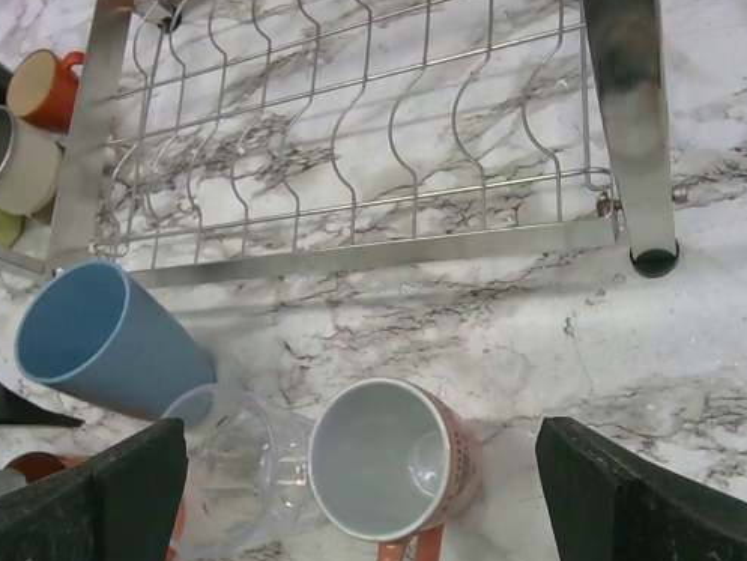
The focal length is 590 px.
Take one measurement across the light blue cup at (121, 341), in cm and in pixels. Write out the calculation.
Actual span ~ 7.1 cm
Endpoints: (69, 394), (159, 304)
Span in pixels = sqrt((159 - 69)**2 + (394 - 304)**2) = 127 px
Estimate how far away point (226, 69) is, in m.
0.475
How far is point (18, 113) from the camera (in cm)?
49.5
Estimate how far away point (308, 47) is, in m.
0.442
